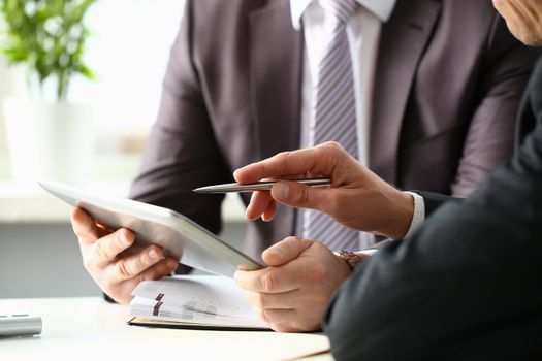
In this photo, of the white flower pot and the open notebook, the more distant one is the white flower pot.
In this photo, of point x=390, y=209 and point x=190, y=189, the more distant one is point x=190, y=189.
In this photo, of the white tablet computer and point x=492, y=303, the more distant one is the white tablet computer.
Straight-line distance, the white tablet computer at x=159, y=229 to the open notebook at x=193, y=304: 0.3 ft.
